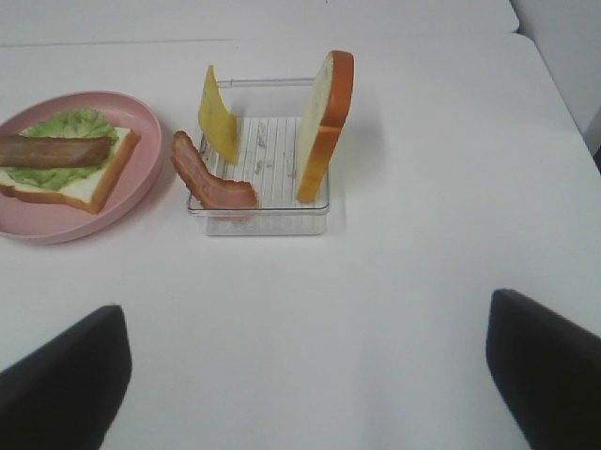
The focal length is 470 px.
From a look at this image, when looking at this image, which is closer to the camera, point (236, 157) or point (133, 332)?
point (133, 332)

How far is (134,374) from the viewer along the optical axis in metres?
0.39

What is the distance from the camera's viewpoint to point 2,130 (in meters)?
0.53

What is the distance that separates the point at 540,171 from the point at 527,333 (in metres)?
0.45

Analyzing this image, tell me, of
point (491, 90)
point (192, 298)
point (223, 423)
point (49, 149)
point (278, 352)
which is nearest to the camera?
point (223, 423)

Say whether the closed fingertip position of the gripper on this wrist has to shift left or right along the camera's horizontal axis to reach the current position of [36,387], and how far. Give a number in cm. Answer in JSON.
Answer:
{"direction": "left", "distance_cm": 4.5}

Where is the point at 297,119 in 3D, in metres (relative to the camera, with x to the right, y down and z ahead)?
(-0.004, -0.107, 0.563)

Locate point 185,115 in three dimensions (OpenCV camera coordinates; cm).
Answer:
(-14.1, -11.3, 57.7)

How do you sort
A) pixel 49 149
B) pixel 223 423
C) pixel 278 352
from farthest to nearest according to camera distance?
pixel 49 149 > pixel 278 352 > pixel 223 423

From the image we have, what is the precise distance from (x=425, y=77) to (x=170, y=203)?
35.4 cm

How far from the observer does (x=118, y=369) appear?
0.11 meters

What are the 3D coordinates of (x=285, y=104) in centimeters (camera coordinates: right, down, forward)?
(-1.8, -12.3, 55.6)

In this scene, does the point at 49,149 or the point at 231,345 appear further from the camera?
the point at 49,149

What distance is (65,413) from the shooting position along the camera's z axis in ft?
0.29

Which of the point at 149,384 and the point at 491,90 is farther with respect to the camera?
the point at 491,90

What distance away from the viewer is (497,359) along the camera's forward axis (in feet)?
0.38

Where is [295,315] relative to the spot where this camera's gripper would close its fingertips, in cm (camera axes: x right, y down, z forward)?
(-0.5, 6.3, 29.2)

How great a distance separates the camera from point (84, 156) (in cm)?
49.6

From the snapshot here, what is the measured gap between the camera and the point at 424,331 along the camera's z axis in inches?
15.68

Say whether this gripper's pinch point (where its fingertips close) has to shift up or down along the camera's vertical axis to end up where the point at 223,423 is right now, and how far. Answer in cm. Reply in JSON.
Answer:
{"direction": "down", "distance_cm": 13.4}

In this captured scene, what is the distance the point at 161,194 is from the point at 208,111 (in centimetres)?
10.2

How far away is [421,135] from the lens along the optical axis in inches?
21.21

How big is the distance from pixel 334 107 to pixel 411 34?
33.5 cm

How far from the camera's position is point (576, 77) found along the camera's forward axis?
21.12 inches

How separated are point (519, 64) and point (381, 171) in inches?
10.26

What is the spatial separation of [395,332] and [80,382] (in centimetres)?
33.7

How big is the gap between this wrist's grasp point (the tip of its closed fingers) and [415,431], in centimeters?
28.3
